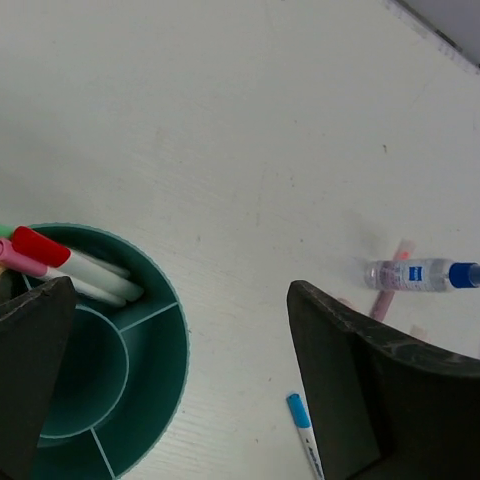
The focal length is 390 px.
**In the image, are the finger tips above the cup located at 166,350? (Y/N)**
Y

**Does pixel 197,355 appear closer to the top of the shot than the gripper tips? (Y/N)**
N

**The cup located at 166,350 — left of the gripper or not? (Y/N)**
Y

